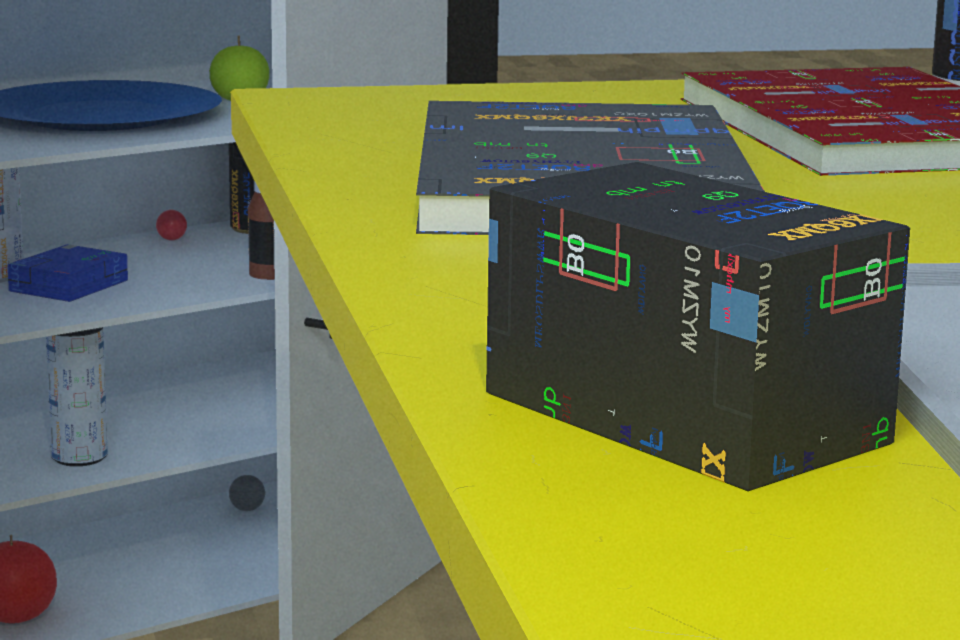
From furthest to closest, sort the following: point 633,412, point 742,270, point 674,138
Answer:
point 674,138 > point 633,412 > point 742,270

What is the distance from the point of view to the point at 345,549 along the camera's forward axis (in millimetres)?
1976

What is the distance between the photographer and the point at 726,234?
2.075 feet

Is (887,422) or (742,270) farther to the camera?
(887,422)

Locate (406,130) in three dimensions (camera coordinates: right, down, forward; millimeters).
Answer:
(-41, -105, 1156)

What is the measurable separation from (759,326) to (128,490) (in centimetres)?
172.7

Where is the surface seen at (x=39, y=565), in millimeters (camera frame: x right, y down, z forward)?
(-417, 233, 1974)

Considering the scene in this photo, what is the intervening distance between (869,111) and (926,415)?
0.497 m

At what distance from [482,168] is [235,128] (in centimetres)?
32.1

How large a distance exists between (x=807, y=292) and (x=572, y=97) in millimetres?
656

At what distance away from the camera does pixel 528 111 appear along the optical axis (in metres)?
1.116

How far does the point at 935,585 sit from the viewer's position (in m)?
0.560

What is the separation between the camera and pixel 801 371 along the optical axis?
0.628 metres

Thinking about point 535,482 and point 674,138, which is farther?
point 674,138

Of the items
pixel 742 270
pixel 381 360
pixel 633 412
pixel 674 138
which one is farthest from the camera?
pixel 674 138

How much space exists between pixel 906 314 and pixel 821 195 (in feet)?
0.721

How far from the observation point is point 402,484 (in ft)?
6.768

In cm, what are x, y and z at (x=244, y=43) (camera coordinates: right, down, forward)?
(-25.0, -29.4, 221.6)

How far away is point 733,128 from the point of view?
46.30 inches

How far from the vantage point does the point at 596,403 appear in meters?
0.669

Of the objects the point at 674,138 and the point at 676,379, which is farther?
the point at 674,138

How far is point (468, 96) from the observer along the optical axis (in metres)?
1.262

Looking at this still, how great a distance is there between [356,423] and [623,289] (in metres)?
1.324
